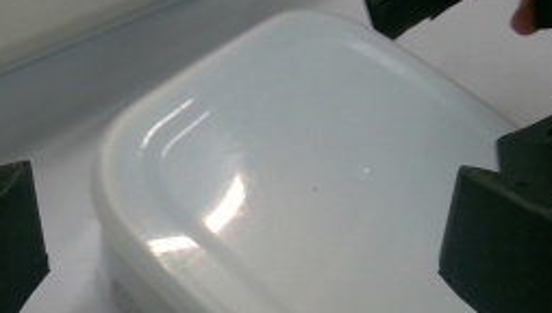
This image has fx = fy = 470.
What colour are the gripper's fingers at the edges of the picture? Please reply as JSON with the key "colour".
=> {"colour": "black"}
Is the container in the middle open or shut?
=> The container is shut, with its lid on.
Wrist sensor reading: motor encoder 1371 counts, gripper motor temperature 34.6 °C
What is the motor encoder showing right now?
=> 1371 counts
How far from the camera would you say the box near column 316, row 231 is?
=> 11.7 cm
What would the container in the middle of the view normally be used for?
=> Storing food or small items
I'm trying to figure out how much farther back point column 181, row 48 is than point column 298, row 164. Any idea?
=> 11.5 cm
